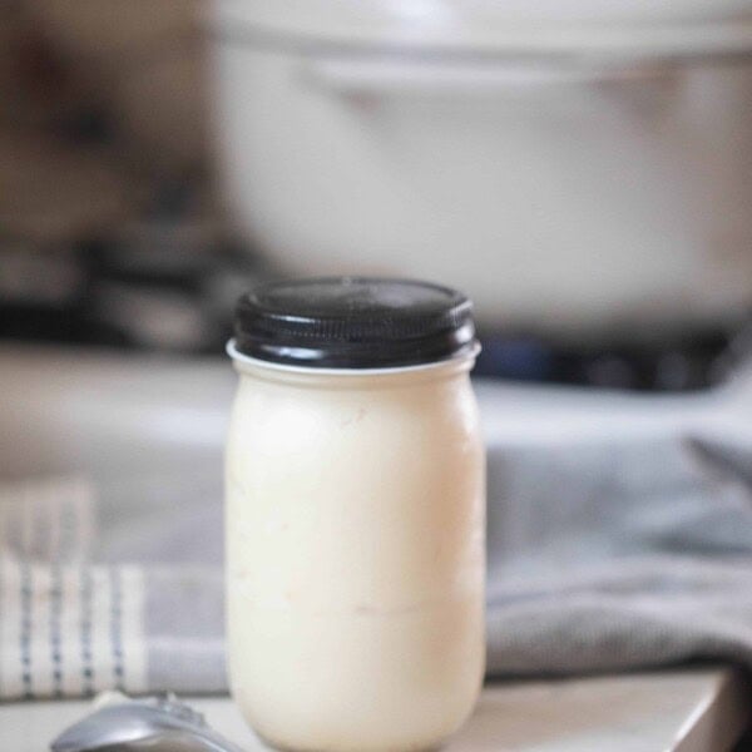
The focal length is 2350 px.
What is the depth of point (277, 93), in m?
1.06
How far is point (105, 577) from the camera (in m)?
0.86
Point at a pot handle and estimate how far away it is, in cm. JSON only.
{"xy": [459, 77], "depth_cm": 97.7}
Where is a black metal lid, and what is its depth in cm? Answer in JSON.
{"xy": [352, 322], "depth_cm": 71.6}
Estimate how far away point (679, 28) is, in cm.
97.2
